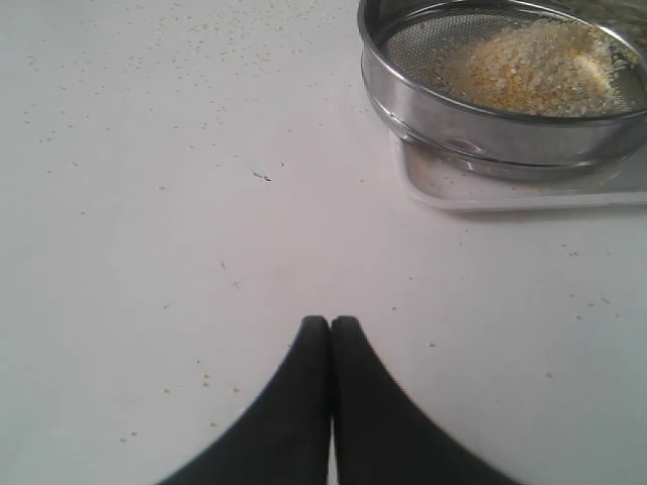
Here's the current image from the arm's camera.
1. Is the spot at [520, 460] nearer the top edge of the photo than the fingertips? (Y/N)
N
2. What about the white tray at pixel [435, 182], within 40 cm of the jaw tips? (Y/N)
Y
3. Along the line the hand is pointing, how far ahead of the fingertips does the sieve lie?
30.9 cm
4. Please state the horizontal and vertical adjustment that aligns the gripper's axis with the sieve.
right by 6.6 cm, then up by 7.0 cm
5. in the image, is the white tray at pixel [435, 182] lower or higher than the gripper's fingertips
higher
